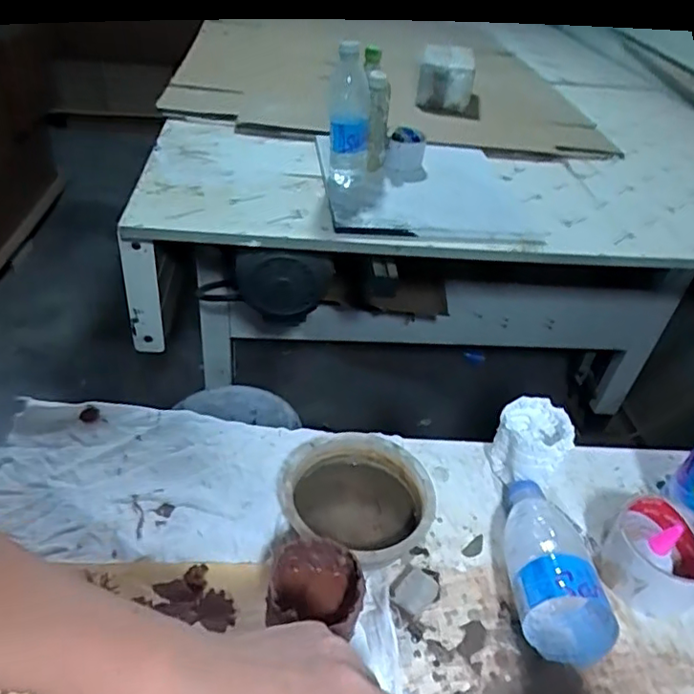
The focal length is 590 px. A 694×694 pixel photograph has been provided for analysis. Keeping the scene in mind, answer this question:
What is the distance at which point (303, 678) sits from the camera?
0.275 meters

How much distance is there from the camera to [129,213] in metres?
0.859

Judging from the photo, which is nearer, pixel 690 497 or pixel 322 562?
pixel 322 562

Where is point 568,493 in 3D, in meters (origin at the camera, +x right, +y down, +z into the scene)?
(0.216, 0.143, 0.576)

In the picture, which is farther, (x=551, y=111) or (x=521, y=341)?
(x=521, y=341)

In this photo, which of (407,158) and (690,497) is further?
(407,158)

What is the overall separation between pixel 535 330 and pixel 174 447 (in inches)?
47.00

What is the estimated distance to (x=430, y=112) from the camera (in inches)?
49.48

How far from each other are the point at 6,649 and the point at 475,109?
1.406 m

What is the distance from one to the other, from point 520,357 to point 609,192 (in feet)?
3.125

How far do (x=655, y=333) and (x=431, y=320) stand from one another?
650 mm

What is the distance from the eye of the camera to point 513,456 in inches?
21.53

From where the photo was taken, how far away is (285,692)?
26.6 centimetres

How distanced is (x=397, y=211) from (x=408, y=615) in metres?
0.635

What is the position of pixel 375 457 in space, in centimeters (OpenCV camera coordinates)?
(2.6, 10.2, 54.8)

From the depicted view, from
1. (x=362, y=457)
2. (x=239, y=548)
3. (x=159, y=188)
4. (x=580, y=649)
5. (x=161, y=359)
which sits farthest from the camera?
(x=161, y=359)

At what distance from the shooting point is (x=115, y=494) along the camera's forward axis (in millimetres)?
515

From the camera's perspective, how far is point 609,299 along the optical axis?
4.865ft

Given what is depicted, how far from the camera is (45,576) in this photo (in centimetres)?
28.4

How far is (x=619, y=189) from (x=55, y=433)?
3.541 feet

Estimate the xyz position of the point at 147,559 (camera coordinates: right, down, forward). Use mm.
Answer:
(-158, 169, 468)

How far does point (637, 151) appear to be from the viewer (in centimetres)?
129.6

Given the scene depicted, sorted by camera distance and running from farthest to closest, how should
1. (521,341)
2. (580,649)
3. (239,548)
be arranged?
(521,341) > (239,548) > (580,649)
